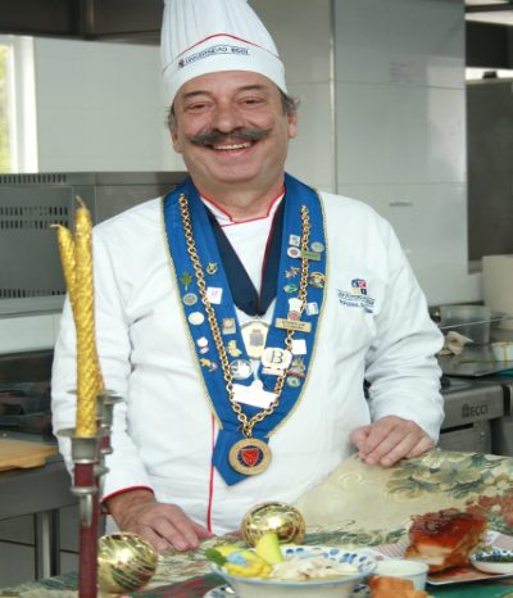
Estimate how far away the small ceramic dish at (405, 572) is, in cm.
197.3
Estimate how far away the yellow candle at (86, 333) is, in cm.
164.9
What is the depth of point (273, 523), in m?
2.155
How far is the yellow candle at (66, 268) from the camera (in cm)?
164.5
